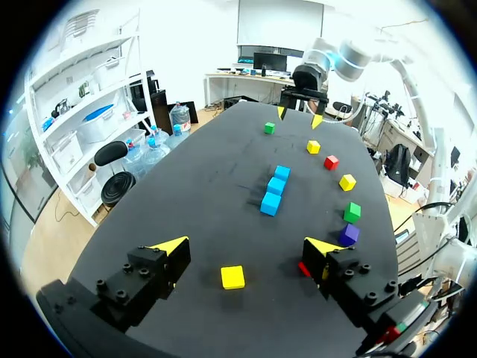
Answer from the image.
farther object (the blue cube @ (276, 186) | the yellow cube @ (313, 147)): the yellow cube
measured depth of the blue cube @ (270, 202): 28 cm
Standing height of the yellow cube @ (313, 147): 3 cm
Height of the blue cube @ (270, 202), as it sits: 3 cm
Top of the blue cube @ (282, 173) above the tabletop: 3 cm
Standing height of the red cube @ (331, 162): 3 cm
